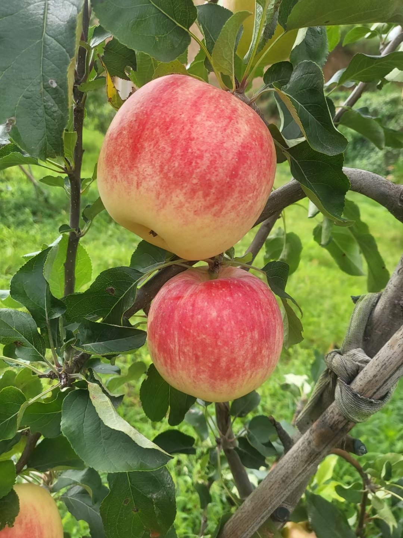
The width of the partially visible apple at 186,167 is 84mm.
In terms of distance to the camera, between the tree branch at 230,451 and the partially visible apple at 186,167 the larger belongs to the tree branch.
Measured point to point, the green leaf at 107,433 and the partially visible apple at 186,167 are 130mm apart.
